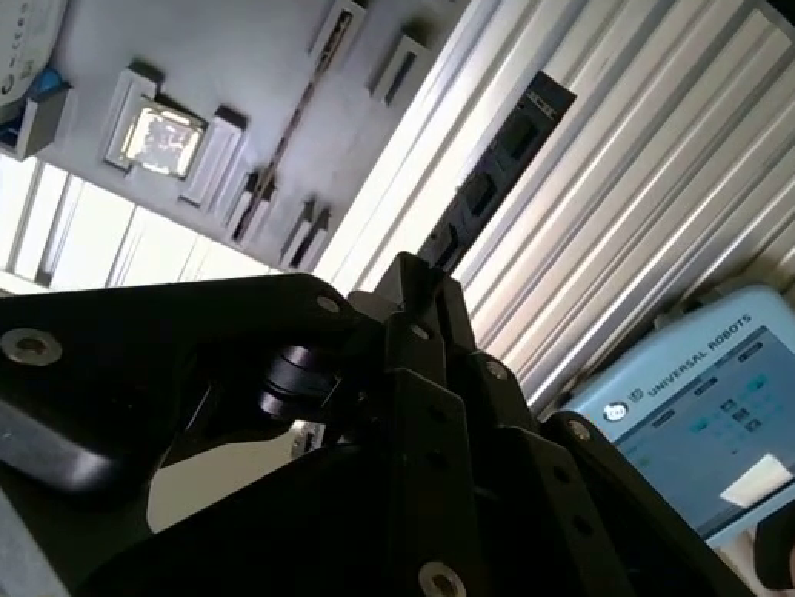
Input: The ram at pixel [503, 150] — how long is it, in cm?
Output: 5.1
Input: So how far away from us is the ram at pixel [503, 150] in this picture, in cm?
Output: 14.3
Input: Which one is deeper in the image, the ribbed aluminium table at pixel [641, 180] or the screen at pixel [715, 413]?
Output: screen
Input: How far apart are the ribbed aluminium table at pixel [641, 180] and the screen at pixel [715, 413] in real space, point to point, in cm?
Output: 18.3
